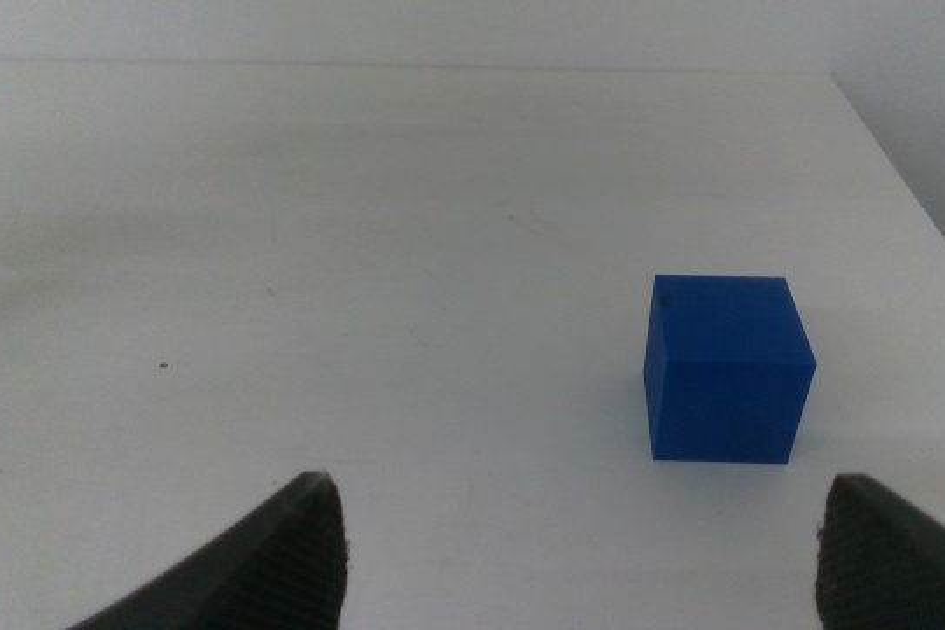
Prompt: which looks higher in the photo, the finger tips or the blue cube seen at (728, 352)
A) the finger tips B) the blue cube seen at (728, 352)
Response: B)

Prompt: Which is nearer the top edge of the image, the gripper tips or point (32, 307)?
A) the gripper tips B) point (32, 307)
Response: B)

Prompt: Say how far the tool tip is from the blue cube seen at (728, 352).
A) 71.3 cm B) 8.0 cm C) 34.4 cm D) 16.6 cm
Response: D)

